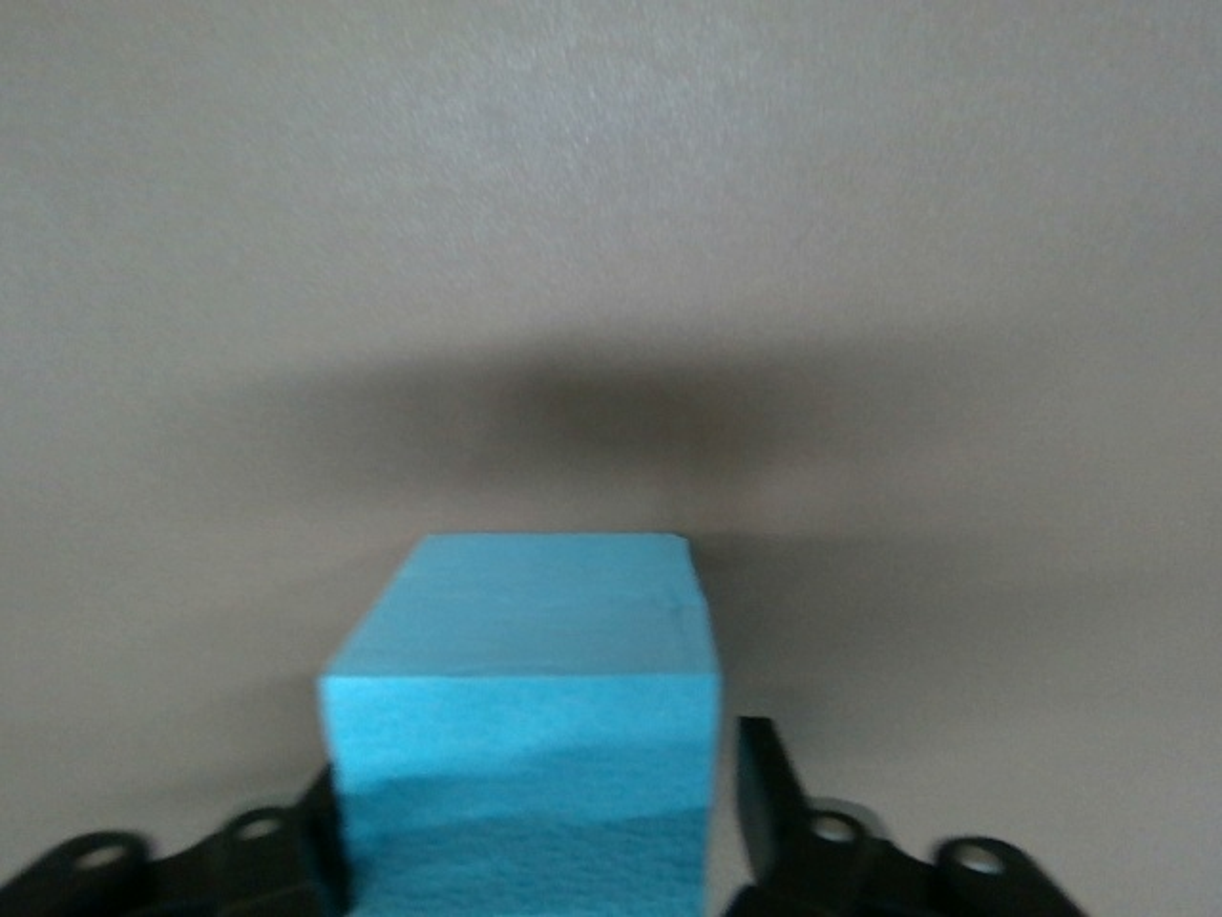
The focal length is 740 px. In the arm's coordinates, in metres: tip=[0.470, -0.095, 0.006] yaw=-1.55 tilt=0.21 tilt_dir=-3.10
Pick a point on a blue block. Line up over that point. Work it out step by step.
Blue block: at (526, 736)
Where the gripper would land: (570, 746)
Offset right in the image ~ -0.003 m
Offset up in the image ~ 0.034 m
Image right, in the arm's axes = (cos(yaw), sin(yaw)) = (cos(-1.55), sin(-1.55)) = (0.021, -1.000)
Image up, in the arm's axes = (-sin(yaw), cos(yaw)) = (1.000, 0.021)
Move = offset right * image right + offset up * image up = -0.003 * (0.021, -1.000) + 0.034 * (1.000, 0.021) = (0.034, 0.004) m
New position = tip + move = (0.470, -0.095) + (0.034, 0.004) = (0.504, -0.091) m
Length of the move = sqrt(0.034**2 + 0.004**2) = 0.034 m
Lined up already (within 0.02 m)? 0.034 >= 0.02, so no
